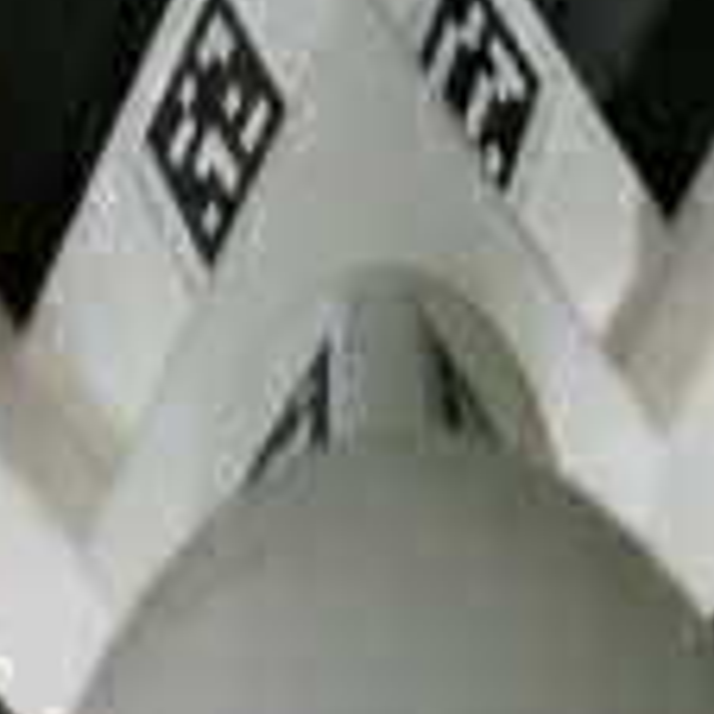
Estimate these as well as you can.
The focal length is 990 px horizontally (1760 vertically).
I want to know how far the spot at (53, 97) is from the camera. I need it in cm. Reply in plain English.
Maybe 18.0 centimetres.

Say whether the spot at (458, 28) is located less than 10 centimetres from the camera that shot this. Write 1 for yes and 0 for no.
0

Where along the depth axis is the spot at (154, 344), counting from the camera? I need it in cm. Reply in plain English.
It's roughly 17.6 centimetres from the lens.

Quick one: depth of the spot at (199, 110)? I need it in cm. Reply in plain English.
Maybe 17.0 centimetres.

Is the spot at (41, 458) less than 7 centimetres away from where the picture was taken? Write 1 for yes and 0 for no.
0

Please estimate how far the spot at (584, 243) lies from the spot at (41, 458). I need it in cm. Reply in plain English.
Looks like 9.6 centimetres.

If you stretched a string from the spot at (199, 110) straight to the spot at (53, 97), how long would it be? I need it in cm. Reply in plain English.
3.0 centimetres or so.

